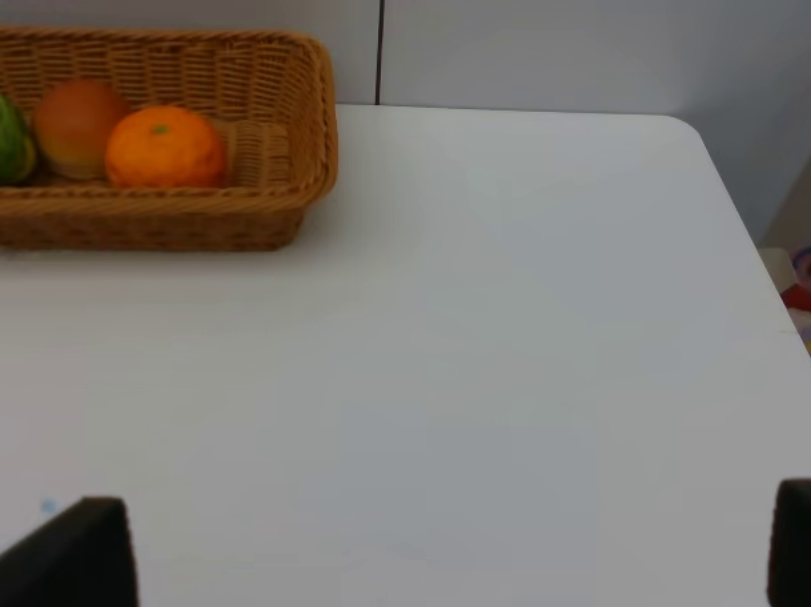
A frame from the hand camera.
[request] left or right to line up w/ the orange @ (164, 147)?
[reply] left
[request] Still short of the orange @ (164, 147) after the jaws advance 200 millimetres straight ahead?
[reply] yes
